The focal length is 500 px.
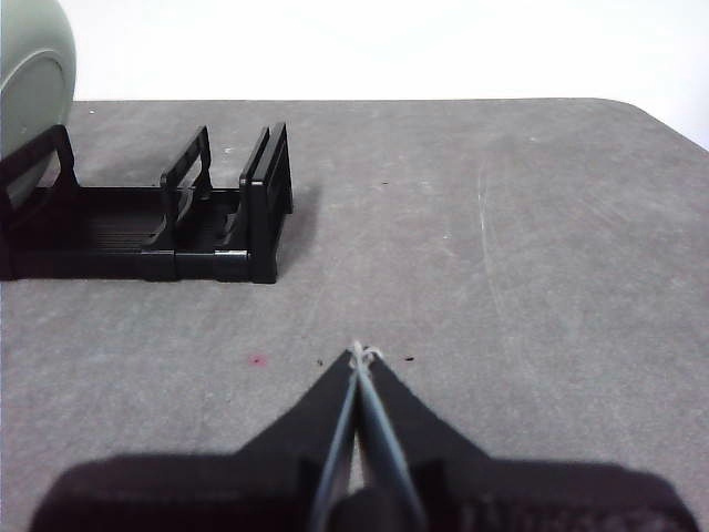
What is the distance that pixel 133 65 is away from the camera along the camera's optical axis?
0.692m

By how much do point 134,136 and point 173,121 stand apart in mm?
63

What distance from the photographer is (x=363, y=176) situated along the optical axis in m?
0.505

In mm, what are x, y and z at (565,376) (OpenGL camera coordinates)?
(113, -63, -281)

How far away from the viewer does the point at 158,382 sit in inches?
10.82

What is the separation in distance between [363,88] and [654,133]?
38.2 cm

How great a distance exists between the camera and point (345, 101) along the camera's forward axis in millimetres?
723

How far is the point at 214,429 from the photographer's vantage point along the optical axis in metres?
0.250

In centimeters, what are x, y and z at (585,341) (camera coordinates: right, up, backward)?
(13.5, -4.7, -30.5)

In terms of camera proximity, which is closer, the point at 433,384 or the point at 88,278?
the point at 433,384

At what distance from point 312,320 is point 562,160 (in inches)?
14.34

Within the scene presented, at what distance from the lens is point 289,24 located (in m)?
0.671

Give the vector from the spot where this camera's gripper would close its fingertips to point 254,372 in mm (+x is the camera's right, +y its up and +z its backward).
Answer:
(-61, -35, -148)

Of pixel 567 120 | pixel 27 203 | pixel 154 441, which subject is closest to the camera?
pixel 154 441

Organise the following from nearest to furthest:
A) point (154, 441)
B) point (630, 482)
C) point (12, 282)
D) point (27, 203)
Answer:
point (630, 482) < point (154, 441) < point (12, 282) < point (27, 203)

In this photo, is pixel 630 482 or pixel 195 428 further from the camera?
pixel 195 428

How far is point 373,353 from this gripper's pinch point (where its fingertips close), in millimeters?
158

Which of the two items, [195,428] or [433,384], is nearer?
[195,428]

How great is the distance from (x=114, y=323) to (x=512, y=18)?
24.59 inches

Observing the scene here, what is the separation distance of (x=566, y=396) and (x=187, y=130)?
0.527m

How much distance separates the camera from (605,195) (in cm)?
46.9

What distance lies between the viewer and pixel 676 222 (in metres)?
0.428

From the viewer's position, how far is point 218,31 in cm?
67.2

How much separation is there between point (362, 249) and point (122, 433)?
0.209 meters

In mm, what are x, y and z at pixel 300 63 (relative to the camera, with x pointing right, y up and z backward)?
(-87, 280, -699)

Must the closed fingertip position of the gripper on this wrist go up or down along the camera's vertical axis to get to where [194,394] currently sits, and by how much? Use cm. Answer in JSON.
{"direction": "down", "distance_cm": 4.4}

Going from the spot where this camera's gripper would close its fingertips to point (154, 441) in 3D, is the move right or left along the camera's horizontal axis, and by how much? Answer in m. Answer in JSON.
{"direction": "left", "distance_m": 0.101}
